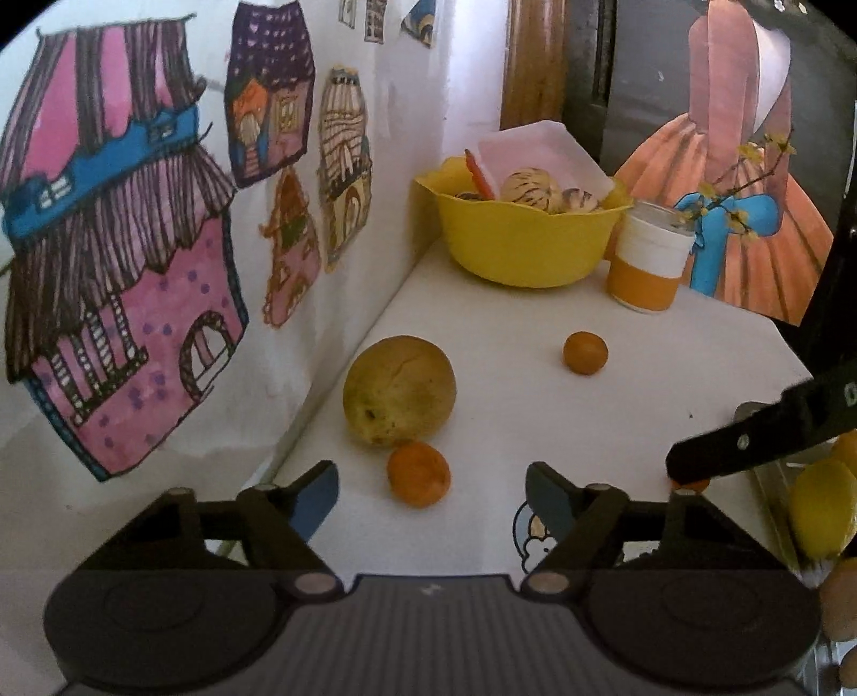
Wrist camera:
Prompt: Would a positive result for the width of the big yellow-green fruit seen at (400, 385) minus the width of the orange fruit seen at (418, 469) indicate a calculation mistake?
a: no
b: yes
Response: a: no

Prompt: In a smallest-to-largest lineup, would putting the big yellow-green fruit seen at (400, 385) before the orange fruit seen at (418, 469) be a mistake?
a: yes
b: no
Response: a: yes

